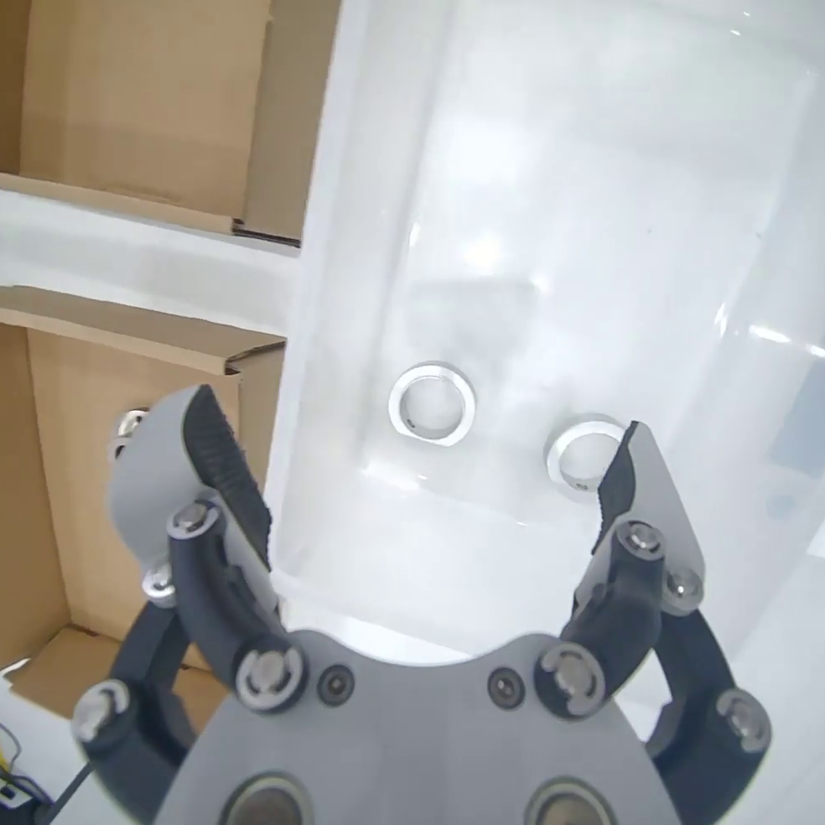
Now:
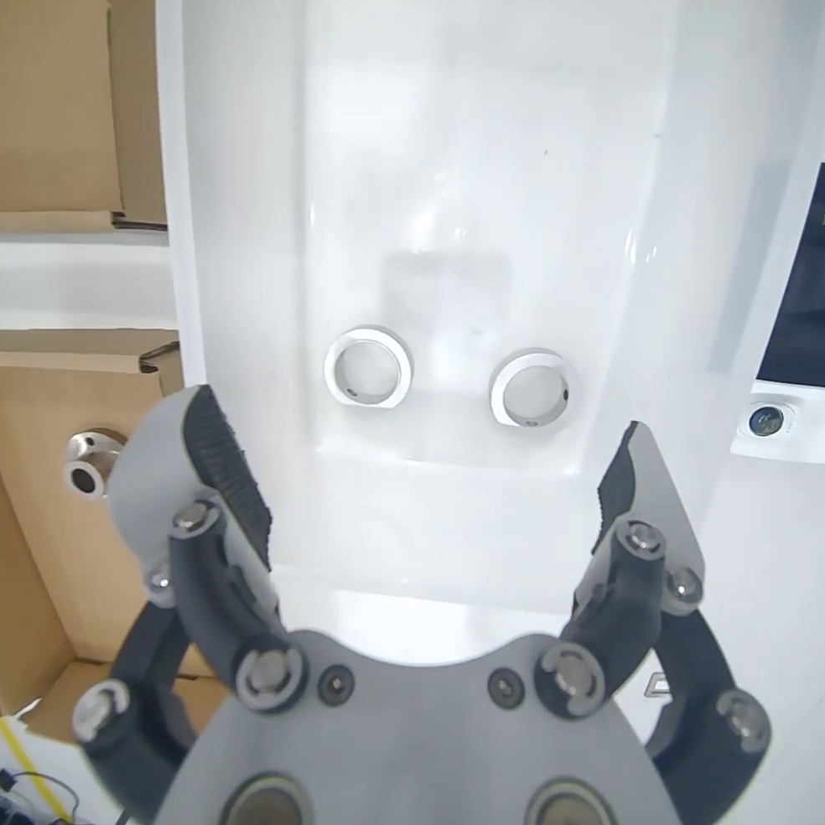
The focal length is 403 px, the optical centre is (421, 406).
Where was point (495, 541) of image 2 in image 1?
[519, 593]
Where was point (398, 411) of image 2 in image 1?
[453, 450]
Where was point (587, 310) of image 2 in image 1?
[659, 387]
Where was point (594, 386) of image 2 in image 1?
hidden
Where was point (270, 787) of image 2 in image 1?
on the gripper
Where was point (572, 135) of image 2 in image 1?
[678, 218]
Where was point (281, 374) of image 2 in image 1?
[343, 392]
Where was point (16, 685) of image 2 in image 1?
[8, 642]
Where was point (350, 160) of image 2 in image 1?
[457, 203]
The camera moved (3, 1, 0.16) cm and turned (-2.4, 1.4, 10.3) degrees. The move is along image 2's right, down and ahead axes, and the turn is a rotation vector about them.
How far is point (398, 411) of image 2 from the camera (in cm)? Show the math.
Same point in image 1: (453, 450)
Lens distortion: small
Corrected for the turn = (453, 450) rotated by (2.4, -1.4, -10.3) degrees = (449, 428)
Shift in x = 449 − 398 = 51 px
Pixels from centre = 449 − 421 = 28 px
Depth = (focal length × move right − pixels from centre × move ahead) / shift = (403 × 3 − 28 × 0.16) / 51 = (1209 − 4.48) / 51 = 1204.52 / 51 = 23.6 cm
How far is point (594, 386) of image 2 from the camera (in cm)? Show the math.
Same point in image 1: hidden, so can't triangulate
Estimated depth ≈ 23.1 cm
